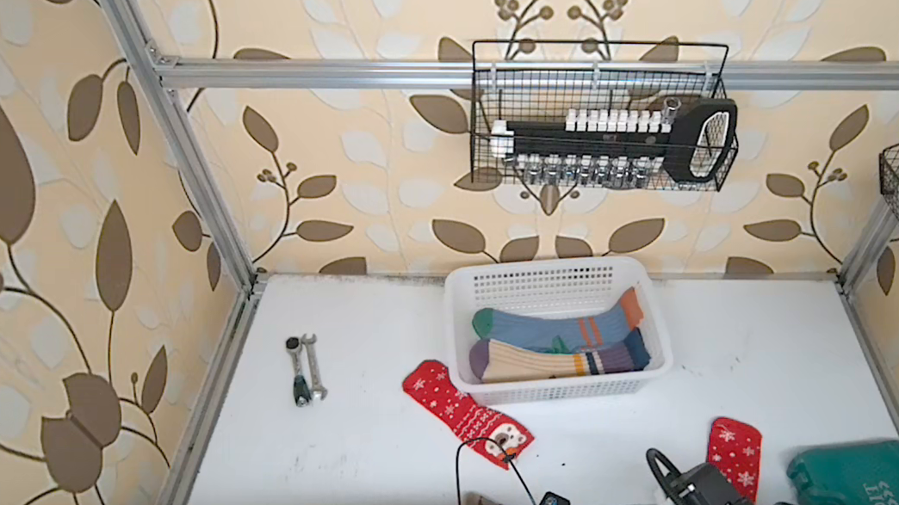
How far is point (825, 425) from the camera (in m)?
1.025
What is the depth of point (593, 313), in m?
1.138
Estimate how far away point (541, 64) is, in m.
0.932
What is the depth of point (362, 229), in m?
1.184
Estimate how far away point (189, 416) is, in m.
1.085
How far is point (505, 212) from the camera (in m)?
1.157
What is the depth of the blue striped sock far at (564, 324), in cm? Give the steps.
Edges: (483, 336), (644, 313)
Real size: about 28.2 cm
Size in pixels = sqrt((644 - 483)^2 + (336 - 313)^2) = 163 px
Focal length: about 630 px
Depth = focal length * real size / size in pixels = 630 * 28.2 / 163 = 109.0 cm
